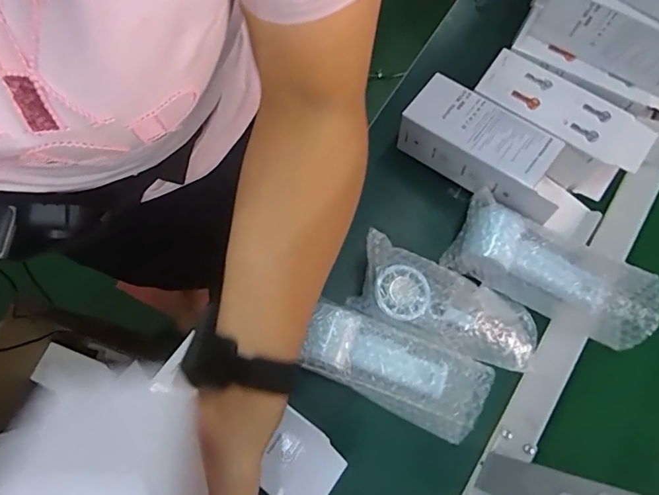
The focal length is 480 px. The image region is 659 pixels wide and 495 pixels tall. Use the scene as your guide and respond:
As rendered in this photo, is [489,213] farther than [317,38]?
Yes

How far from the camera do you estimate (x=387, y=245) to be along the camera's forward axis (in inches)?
20.25

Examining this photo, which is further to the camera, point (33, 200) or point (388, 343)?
point (388, 343)

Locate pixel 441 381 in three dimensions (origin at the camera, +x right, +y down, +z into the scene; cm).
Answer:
(11.0, 13.3, 48.3)

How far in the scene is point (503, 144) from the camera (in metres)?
0.526

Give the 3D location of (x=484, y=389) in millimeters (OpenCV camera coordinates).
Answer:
(148, 136, 470)

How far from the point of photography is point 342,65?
0.294 m

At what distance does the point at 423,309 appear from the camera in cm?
49.0

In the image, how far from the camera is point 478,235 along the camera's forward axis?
0.522 m

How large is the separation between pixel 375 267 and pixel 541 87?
11.39 inches

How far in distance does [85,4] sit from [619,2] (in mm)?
537

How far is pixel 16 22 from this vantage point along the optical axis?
0.165 m

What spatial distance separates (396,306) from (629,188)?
37.8cm

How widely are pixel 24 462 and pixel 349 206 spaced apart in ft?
0.761

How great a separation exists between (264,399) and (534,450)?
335 mm

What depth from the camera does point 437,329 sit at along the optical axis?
1.602 feet

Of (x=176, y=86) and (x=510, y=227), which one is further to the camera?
(x=510, y=227)

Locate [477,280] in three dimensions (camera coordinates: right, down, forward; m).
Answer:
(0.165, 0.038, 0.551)

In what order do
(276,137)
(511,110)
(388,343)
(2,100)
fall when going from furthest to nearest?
1. (511,110)
2. (388,343)
3. (276,137)
4. (2,100)

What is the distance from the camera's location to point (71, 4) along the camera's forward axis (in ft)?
0.520

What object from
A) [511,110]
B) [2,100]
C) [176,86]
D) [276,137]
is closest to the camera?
[2,100]

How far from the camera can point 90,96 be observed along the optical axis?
18.6 centimetres

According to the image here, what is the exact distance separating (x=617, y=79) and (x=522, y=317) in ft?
0.969
